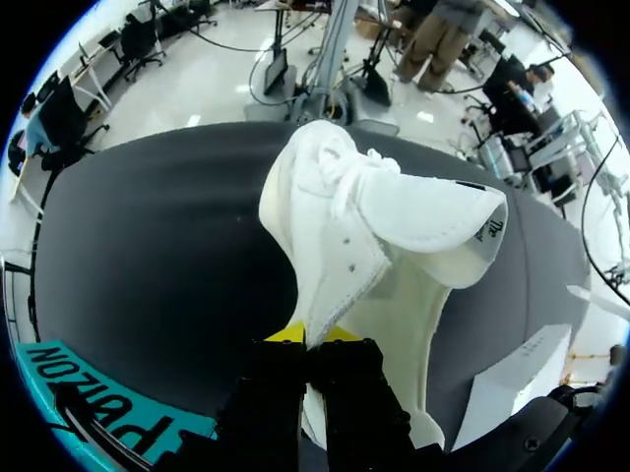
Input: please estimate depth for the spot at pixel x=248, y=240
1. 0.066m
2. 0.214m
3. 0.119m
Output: 2.
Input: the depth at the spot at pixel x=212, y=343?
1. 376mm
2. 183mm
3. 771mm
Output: 2.
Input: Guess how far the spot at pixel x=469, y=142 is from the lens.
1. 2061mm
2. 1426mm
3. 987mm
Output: 2.
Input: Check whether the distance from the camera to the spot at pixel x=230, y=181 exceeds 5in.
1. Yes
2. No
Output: 1.
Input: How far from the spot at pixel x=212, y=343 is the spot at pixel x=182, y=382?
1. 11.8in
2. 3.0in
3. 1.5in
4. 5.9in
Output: 2.
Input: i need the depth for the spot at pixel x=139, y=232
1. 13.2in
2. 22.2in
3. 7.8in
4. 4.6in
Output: 3.
